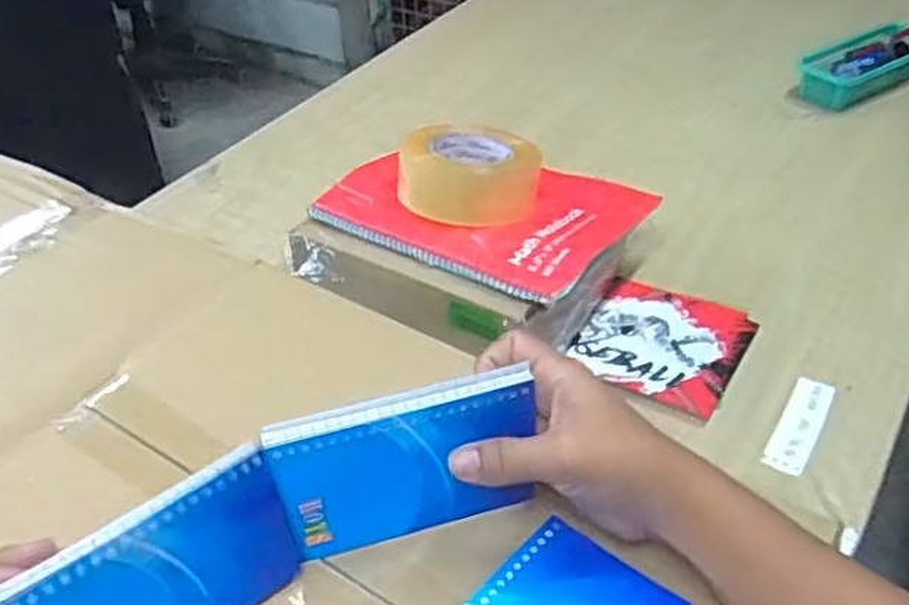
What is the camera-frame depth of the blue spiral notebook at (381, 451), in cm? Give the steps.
Edge pixels: (281, 499), (535, 428)
True span across the line of sight ≈ 13.0 cm
Span in the image = √((535 - 281)² + (499 - 428)²) = 264 px
Focal length ≈ 830 px
Depth = focal length · true span / span in the image = 830 · 13.0 / 264 = 40.9 cm
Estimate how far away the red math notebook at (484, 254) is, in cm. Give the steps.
Edge pixels: (310, 217), (659, 198)
True span across the line of sight ≈ 34.0 cm
Span in the image = √((659 - 310)² + (217 - 198)²) = 350 px
Depth = focal length · true span / span in the image = 830 · 34.0 / 350 = 80.6 cm
